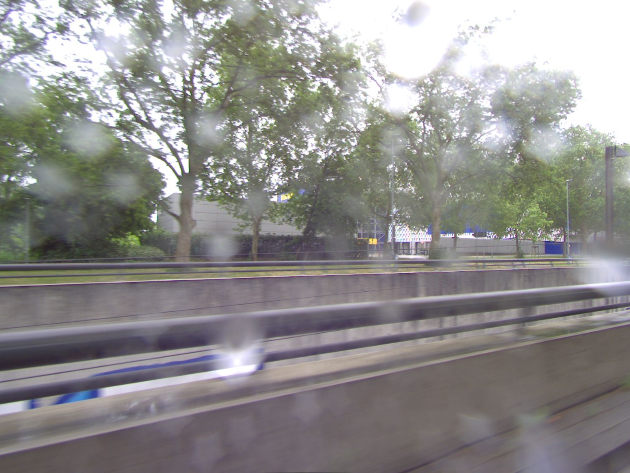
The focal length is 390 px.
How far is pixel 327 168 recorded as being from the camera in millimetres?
42439

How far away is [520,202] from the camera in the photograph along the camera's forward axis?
6262cm

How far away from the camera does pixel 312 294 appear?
36.4ft

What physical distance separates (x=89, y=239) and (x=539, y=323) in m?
33.7

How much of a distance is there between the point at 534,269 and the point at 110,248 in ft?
101

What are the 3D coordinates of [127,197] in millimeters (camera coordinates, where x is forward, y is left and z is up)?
(26439, 12876, 2573)

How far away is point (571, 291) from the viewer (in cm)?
1880

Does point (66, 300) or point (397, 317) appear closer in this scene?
point (66, 300)

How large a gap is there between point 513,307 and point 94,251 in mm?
30435

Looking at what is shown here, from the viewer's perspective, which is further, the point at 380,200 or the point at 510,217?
the point at 510,217

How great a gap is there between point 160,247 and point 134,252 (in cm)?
272

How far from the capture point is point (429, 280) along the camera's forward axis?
45.0ft

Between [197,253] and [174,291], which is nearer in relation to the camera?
[174,291]

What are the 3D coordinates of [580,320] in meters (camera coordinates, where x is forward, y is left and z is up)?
(19.24, -13.04, -3.95)

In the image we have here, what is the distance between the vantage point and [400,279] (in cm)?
1290

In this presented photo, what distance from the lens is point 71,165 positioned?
23.4 meters

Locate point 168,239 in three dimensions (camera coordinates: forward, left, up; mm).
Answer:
(39920, 15202, -302)

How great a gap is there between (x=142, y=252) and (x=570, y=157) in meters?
64.2

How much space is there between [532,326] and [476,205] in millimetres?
38374

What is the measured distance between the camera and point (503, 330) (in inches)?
627

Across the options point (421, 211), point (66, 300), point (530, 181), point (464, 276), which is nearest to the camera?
point (66, 300)

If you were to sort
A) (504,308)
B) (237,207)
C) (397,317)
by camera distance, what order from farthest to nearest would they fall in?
(237,207) > (504,308) > (397,317)

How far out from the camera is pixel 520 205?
6414 centimetres
